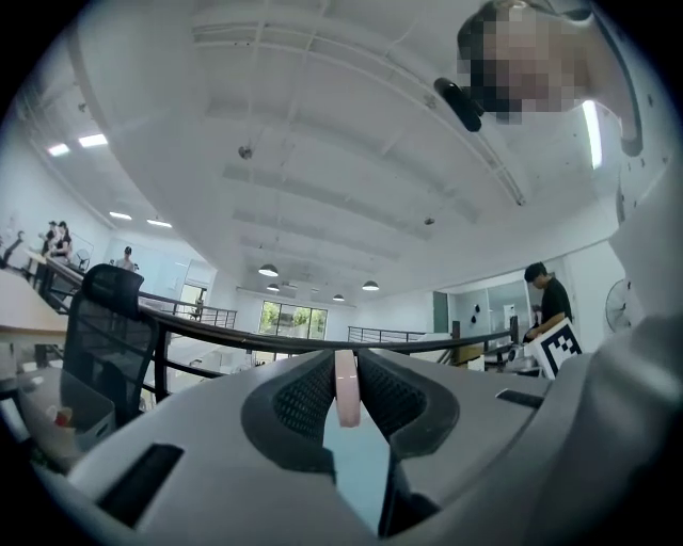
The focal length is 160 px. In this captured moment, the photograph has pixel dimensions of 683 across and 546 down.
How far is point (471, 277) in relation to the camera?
3.19 m

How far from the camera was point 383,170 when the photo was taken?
232.8cm

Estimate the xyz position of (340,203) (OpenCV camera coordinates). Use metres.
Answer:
(-0.051, -1.475, 3.388)

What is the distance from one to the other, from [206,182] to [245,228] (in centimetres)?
207.4

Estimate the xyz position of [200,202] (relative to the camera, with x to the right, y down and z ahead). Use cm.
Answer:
(-270.0, -128.7, 231.4)

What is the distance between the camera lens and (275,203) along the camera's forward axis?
3.52 meters

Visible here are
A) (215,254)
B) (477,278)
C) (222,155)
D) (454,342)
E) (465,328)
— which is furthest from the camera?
(465,328)

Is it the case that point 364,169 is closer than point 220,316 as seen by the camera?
Yes

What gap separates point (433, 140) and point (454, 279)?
3194 millimetres

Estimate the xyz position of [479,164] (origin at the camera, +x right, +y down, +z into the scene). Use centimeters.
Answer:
(219.7, -170.3, 185.1)

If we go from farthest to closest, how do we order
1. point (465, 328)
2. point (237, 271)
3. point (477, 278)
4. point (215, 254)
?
point (237, 271) → point (465, 328) → point (215, 254) → point (477, 278)

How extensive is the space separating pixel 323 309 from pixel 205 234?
217.85 inches

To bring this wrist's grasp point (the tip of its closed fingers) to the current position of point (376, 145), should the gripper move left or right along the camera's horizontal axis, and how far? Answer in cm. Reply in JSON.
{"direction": "right", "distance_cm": 48.6}

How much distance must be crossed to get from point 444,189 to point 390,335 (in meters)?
4.94

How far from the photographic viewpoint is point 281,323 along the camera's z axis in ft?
21.38

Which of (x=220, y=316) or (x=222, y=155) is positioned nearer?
(x=222, y=155)

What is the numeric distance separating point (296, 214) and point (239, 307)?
492.7 cm

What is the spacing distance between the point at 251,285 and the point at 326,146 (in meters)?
6.33

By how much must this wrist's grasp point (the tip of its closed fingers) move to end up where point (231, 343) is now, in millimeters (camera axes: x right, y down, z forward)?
(-524, 288, 507)

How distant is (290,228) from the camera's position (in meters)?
4.35

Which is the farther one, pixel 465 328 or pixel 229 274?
pixel 229 274

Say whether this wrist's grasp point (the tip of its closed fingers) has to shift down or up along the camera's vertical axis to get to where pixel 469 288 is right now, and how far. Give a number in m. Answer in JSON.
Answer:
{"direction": "down", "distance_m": 0.535}

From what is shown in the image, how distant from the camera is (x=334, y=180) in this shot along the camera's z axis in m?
2.87

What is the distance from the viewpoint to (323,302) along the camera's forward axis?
7149 mm

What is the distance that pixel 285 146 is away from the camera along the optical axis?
2.16 metres

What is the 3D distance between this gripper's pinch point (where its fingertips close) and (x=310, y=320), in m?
7.30

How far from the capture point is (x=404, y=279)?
17.530 ft
